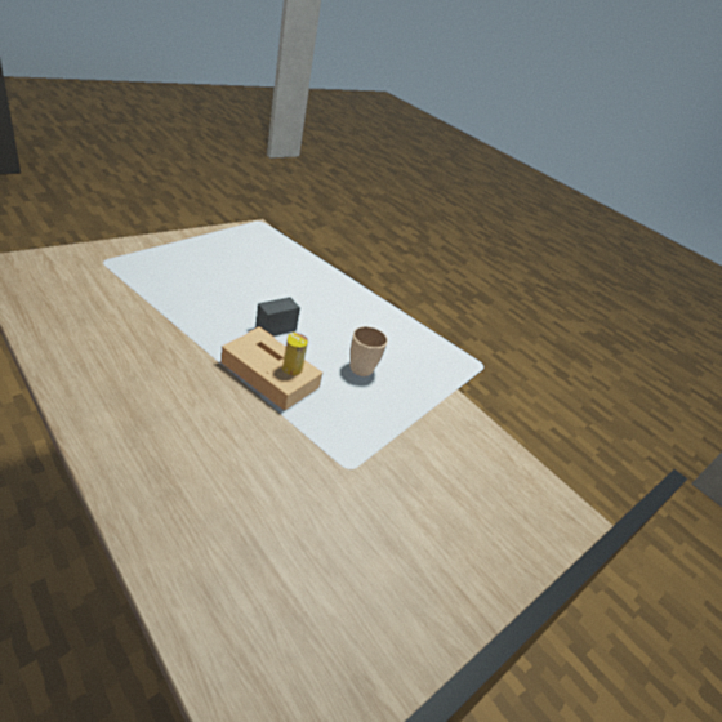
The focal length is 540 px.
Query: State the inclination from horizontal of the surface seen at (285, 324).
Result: Around 90°.
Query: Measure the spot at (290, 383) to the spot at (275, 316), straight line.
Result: Around 16 centimetres.
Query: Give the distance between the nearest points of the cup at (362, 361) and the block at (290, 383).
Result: Around 7 centimetres.
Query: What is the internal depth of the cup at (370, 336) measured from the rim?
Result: Around 7 centimetres.
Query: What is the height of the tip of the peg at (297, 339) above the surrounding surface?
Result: Around 6 centimetres.
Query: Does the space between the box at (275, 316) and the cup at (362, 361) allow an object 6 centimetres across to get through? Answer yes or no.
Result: Yes.
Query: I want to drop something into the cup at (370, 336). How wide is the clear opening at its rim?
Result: Around 6 centimetres.
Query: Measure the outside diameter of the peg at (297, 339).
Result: Around 3 centimetres.
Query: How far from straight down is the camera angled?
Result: Around 52°.
